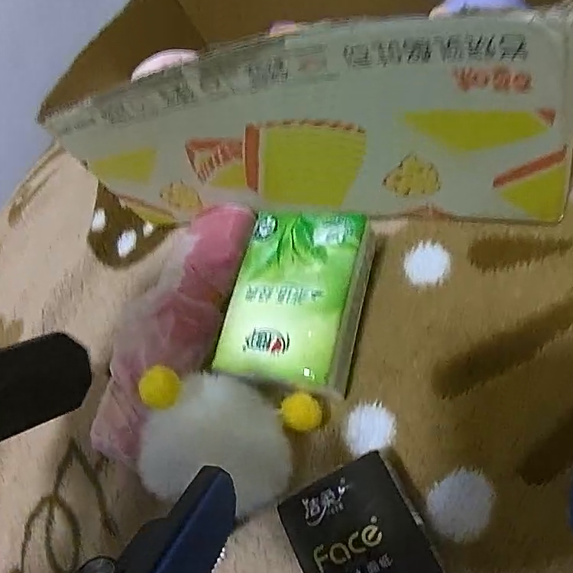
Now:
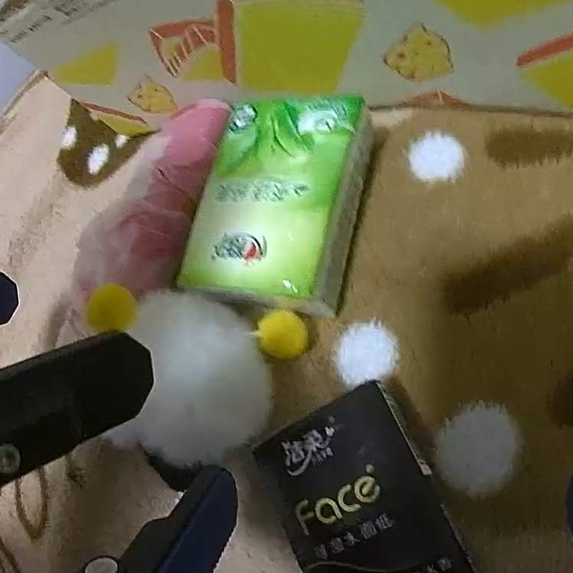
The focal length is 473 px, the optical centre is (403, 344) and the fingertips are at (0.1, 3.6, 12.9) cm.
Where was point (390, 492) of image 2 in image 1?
[390, 537]
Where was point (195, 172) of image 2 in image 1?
[222, 269]
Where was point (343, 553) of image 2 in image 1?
out of view
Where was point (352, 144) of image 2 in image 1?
[358, 255]
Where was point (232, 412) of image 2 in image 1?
[259, 474]
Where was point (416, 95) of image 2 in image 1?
[411, 209]
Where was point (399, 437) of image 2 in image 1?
[397, 495]
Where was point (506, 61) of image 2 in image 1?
[484, 182]
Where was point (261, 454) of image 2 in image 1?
[284, 509]
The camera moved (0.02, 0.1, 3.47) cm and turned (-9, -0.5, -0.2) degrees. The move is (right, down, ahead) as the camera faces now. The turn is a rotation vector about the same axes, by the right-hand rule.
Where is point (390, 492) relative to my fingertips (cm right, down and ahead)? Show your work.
In image 1: (390, 537)
Lens distortion: too large to triangulate
Depth ≈ 11.8 cm
Right of the camera = (x - centre x) × depth / focal length = (390 - 403) × 11.8 / 473 = -0.3 cm
Down from the camera = (y - centre y) × depth / focal length = (492 - 344) × 11.8 / 473 = 3.7 cm
Offset = (right, down, depth) - fingertips = (-0.3, 3.7, 11.8) - (0.1, 3.6, 12.9) = (-0.4, 0.1, -1.1) cm
If I closed now, would that point be between the fingertips? yes
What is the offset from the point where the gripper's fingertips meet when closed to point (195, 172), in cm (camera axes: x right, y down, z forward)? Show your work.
In image 1: (222, 269)
Lens distortion: too large to triangulate
Depth ≈ 16.3 cm
Right of the camera ≈ -8.1 cm
Down from the camera ≈ -6.7 cm
Offset = (right, down, depth) - fingertips = (-8.1, -6.7, 16.3) - (0.1, 3.6, 12.9) = (-8.2, -10.3, 3.4) cm
If I closed now, would that point be between the fingertips? no
